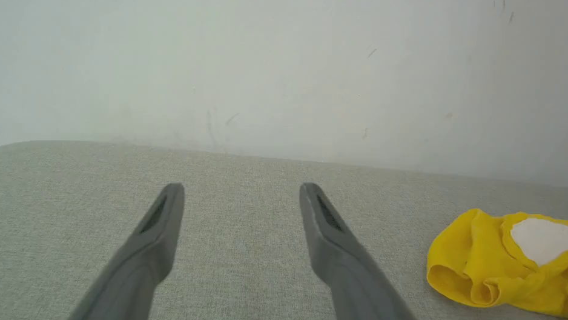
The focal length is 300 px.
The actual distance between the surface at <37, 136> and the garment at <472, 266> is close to 62.9cm.
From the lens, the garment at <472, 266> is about 21.8cm away.
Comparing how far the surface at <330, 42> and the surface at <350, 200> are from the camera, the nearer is the surface at <350, 200>.
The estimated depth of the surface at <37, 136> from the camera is 47.6cm.
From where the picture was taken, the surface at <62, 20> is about 38.0cm away.
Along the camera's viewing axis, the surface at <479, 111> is 50.2cm out.
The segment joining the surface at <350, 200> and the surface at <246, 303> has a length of 15.6cm.
